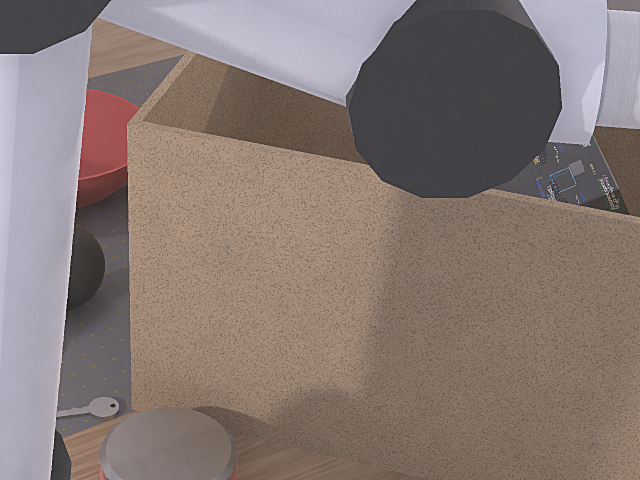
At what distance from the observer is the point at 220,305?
2.797 feet

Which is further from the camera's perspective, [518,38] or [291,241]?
[291,241]

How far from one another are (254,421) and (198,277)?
0.114 metres

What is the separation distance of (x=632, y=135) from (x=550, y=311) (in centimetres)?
25.5

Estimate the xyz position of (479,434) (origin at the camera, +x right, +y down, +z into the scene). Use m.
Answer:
(0.100, 0.122, 0.852)

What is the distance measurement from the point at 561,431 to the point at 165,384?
0.260 m

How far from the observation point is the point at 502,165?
588mm

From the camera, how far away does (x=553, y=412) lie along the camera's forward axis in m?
0.828

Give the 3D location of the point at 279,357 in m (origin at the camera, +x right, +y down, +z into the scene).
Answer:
(-0.026, 0.074, 0.862)

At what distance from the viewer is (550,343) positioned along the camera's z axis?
802 millimetres

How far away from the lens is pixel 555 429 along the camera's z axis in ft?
2.737

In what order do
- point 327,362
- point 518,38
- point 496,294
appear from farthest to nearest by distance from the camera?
point 327,362, point 496,294, point 518,38

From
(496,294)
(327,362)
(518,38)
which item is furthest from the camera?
(327,362)

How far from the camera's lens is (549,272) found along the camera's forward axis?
77.6cm

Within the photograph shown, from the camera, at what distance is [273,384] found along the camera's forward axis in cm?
87.6

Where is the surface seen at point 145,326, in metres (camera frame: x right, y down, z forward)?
(-0.112, 0.056, 0.878)

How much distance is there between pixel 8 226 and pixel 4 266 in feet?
0.063

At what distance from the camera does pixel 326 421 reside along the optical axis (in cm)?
88.0

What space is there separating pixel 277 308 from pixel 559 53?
1.051 feet

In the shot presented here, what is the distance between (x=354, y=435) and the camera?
0.880 meters

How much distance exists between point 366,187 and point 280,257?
0.077 meters

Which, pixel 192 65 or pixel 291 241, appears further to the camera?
pixel 192 65

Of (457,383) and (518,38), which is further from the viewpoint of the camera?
(457,383)
